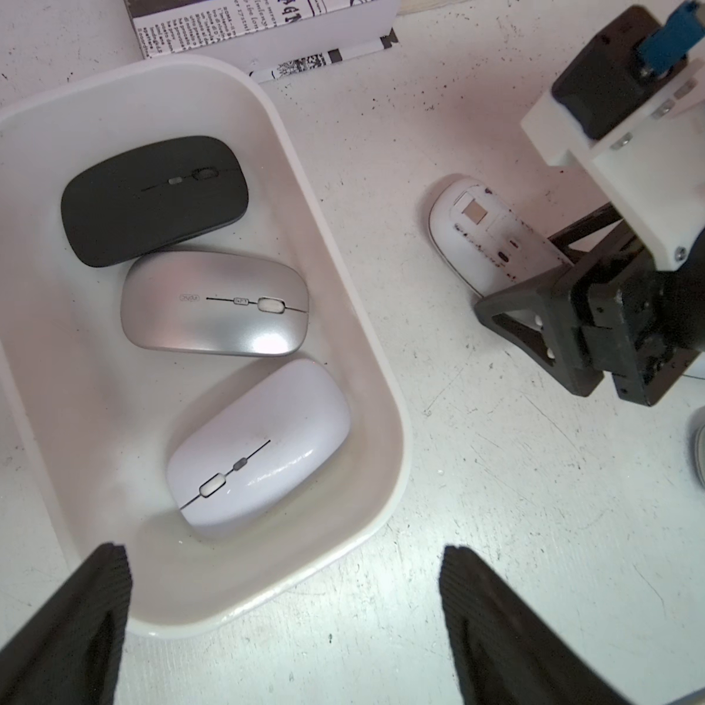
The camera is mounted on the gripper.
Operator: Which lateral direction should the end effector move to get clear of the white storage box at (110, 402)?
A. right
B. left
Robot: A
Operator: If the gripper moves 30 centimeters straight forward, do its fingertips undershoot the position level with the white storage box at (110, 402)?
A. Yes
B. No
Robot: B
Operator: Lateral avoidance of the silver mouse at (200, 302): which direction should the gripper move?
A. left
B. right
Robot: B
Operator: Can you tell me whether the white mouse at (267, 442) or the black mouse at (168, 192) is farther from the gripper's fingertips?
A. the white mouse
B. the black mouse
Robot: B
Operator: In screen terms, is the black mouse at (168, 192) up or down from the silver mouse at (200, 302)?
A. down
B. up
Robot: B
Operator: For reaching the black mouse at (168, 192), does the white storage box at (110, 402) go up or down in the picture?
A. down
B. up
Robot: B
